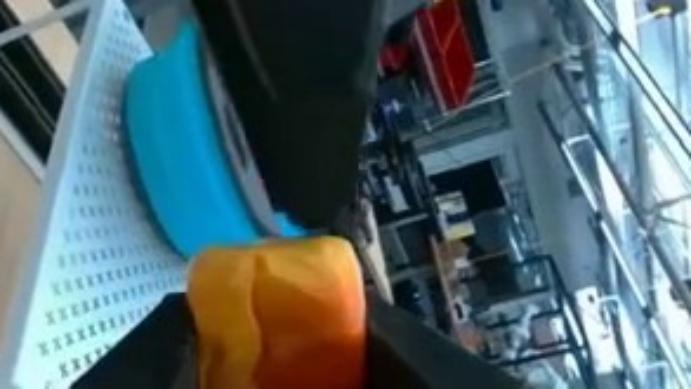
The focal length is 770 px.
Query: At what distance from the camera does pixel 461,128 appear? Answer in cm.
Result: 563.8
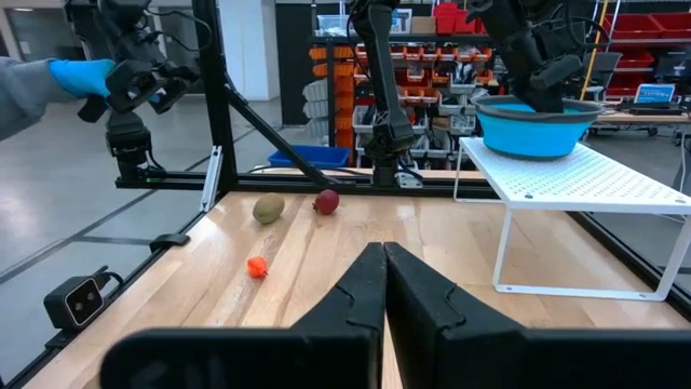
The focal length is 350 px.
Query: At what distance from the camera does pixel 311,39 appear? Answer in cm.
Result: 263.8
